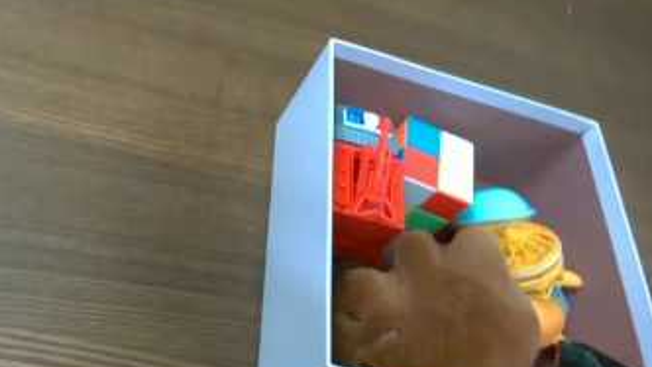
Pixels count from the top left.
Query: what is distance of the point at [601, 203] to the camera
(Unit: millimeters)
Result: About 410 mm.
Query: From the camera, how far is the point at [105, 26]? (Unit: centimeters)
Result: About 41.8 cm.
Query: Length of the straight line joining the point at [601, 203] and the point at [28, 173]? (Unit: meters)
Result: About 0.341 m.
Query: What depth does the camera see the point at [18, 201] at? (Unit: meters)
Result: About 0.335 m.
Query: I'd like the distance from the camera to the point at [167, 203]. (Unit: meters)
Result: About 0.373 m.
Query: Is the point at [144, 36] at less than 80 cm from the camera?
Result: Yes.
